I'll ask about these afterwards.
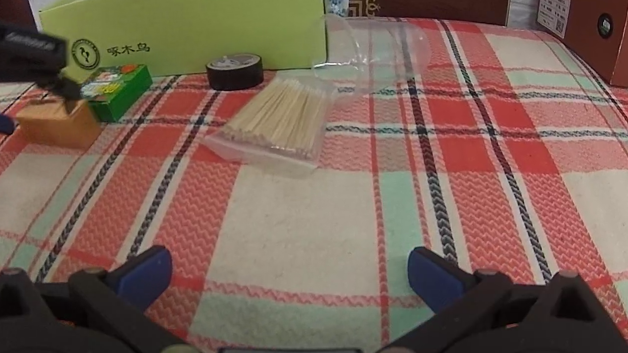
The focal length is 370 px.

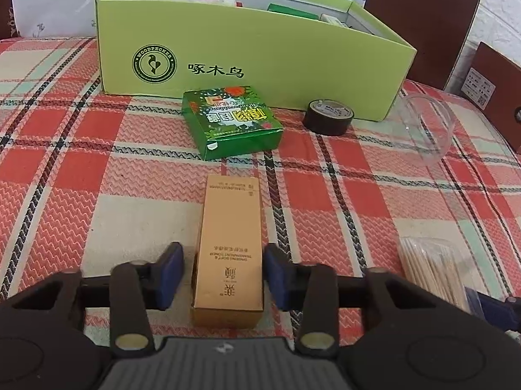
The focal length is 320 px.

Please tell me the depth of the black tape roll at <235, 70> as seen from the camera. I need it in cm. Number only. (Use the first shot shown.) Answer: 28.0
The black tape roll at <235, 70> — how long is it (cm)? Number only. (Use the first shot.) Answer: 4.5
